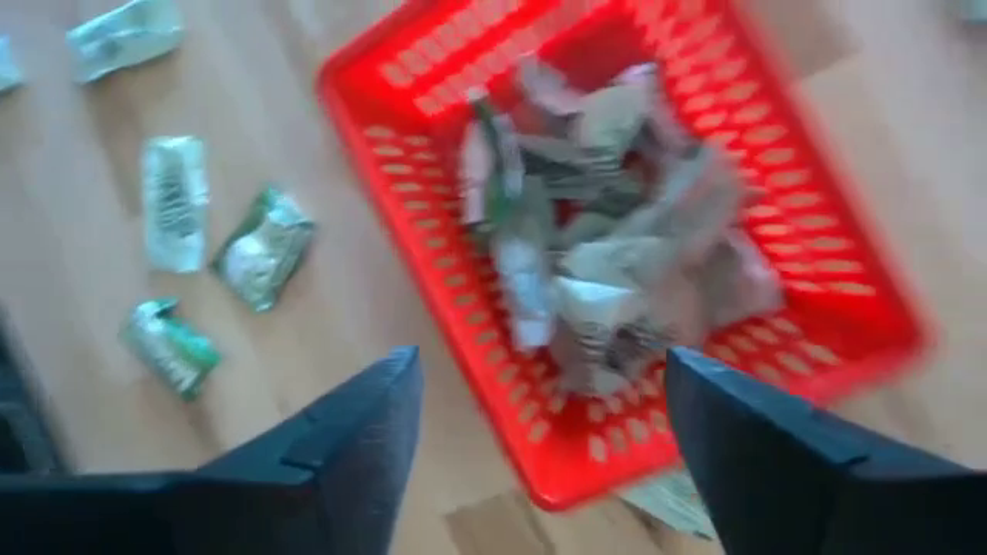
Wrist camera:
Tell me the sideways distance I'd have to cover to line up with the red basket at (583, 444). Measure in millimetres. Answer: Right: 16 mm
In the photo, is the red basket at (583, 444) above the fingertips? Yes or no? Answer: No
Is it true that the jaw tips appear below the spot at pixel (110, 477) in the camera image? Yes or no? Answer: No
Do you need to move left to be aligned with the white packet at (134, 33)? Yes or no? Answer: Yes
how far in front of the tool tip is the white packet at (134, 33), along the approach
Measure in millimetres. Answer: Around 158 mm
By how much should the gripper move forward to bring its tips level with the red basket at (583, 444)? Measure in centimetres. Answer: Around 3.8 cm
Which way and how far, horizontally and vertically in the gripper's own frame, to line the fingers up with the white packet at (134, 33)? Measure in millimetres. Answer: Left: 179 mm; up: 82 mm
